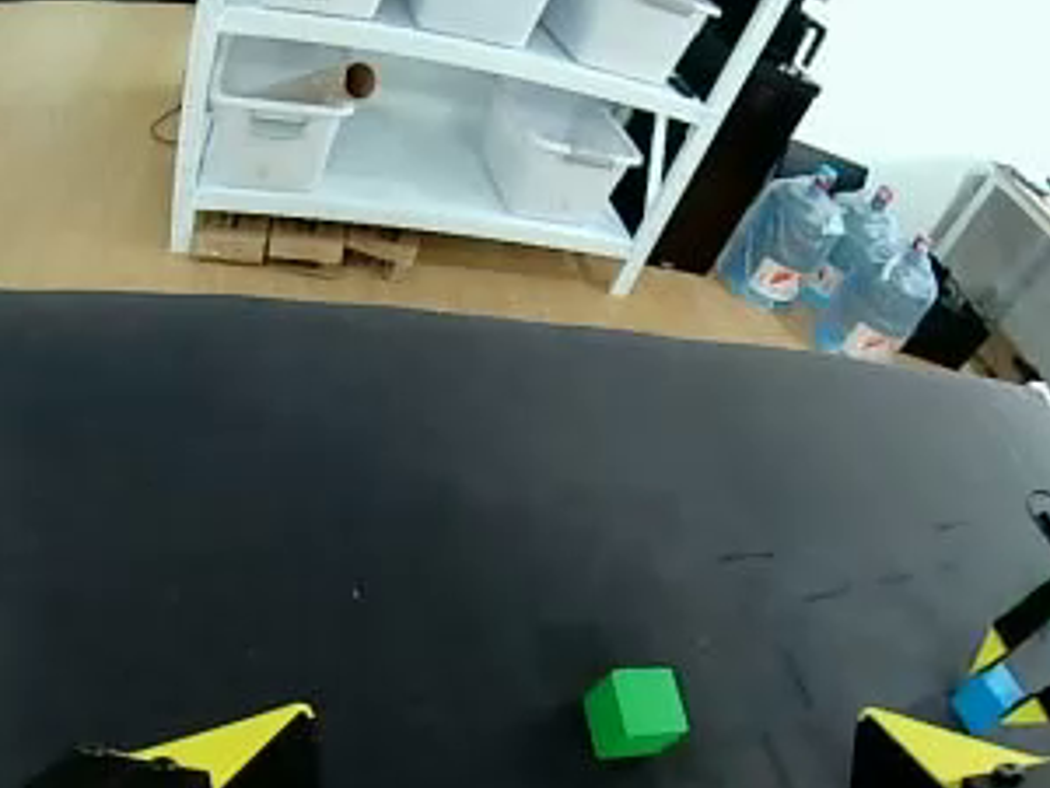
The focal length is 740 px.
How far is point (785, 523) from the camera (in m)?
0.442
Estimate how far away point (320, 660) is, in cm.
27.3
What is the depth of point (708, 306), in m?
2.050
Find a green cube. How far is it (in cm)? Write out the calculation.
Pixel: (638, 716)
Edge pixels: (590, 721), (680, 703)
Size in pixels = sqrt((680 - 590)**2 + (721 - 703)**2) = 92 px
Real size ~ 3.8 cm
Distance from the camera = focal length * real size / size in pixels = 740 * 3.8 / 92 = 30.6 cm
